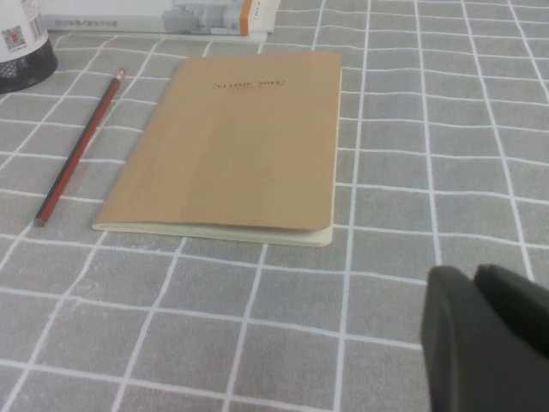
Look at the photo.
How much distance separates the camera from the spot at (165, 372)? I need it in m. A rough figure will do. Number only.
0.24

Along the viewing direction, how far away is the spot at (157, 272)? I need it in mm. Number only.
285

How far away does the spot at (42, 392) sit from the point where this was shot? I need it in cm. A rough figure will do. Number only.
24

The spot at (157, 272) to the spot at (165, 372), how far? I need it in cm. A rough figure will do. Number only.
6

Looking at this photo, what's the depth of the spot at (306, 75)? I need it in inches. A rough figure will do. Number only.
17

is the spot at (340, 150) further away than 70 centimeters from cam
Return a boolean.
false

